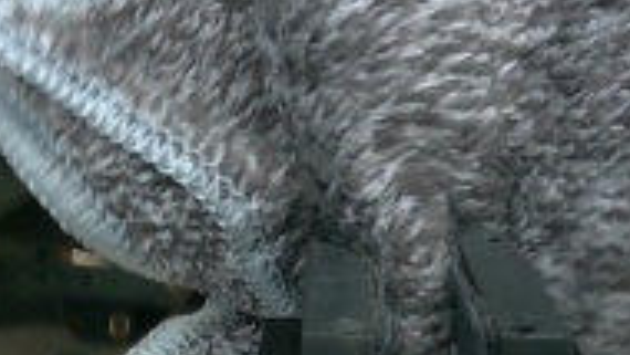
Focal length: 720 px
Operator: Find the depth of point (203, 31). Roughly is fine. Answer in a sentence.
Robot: Relative to the camera, point (203, 31) sits at a depth of 99 mm.
Operator: How far does the camera sit from point (492, 141)? Roughly is fine. Answer in a sentence.
Robot: Measured from the camera, point (492, 141) is 96 mm away.
Operator: Guess how far point (399, 121) is from the lens. Roughly is fine. Answer in a sentence.
Robot: Point (399, 121) is at a depth of 94 mm.
Operator: please estimate depth for point (618, 306)
Roughly is fine. Answer in a sentence.
Robot: From the viewpoint of this photo, point (618, 306) is 96 mm away.
Operator: Point (121, 101) — depth? Roughly is fine. Answer in a sentence.
Robot: The z-distance from the camera to point (121, 101) is 96 mm.
Operator: If you stretched a string from point (492, 141) straight to point (203, 31), how long would it be? Roughly is fine. Answer in a sentence.
Robot: The straight-line distance between point (492, 141) and point (203, 31) is 41 mm.
